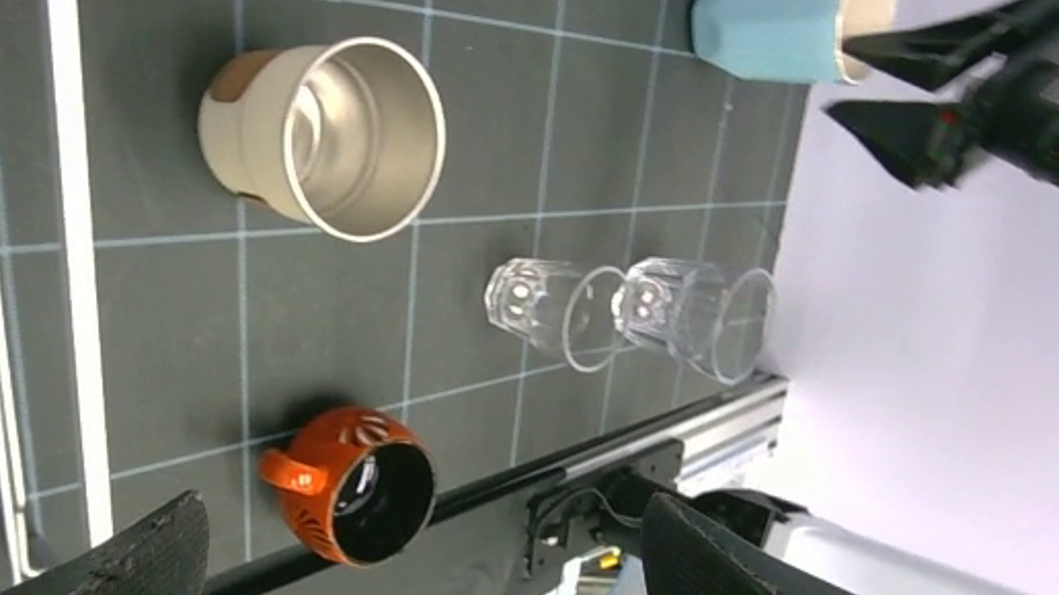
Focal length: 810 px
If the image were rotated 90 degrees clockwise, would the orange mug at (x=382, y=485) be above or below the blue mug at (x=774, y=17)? above
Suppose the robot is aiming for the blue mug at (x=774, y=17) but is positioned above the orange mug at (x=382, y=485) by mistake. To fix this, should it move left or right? right
